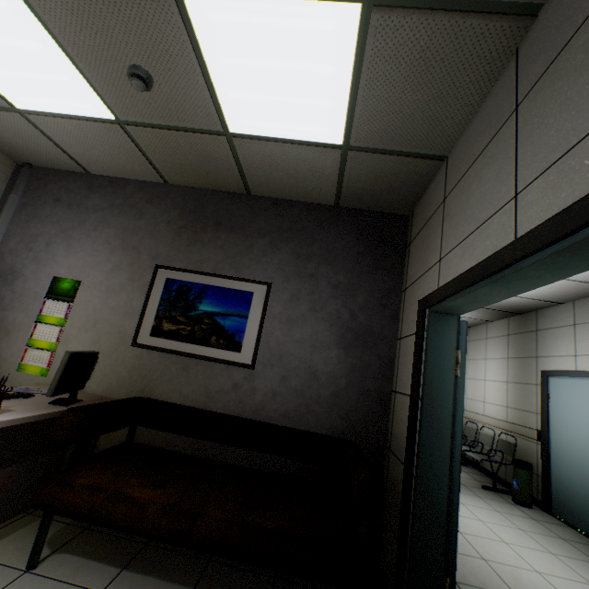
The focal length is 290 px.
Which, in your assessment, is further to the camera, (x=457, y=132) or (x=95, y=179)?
(x=95, y=179)

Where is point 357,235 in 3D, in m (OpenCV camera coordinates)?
(0.68, -0.64, 3.19)

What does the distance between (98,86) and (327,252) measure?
2356mm

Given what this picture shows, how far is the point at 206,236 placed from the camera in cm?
329

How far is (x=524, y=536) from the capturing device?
3615mm

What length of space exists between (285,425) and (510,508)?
4288mm

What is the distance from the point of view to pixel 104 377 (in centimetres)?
297

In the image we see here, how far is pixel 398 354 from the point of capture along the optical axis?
275 centimetres

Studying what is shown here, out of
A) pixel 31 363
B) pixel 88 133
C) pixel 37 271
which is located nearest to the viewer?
pixel 88 133

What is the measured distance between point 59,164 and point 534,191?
456 cm

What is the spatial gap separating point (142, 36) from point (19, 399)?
272 cm

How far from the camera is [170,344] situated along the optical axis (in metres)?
3.01

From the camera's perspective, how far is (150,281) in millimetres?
3197

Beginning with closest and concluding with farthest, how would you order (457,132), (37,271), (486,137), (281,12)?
(281,12) → (486,137) → (457,132) → (37,271)

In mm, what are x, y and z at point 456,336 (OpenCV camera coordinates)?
(1182, 305, 2143)

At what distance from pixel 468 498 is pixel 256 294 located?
185 inches

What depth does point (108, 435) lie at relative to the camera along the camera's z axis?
2.84 meters

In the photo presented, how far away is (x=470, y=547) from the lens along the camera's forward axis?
10.2 ft

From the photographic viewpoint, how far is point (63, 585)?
1763 mm

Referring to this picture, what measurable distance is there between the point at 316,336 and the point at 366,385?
67 centimetres

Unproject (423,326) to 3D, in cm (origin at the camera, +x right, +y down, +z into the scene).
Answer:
(97, 24, 220)

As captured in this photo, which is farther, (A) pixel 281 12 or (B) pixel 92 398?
(B) pixel 92 398

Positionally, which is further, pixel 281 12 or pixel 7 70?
pixel 7 70
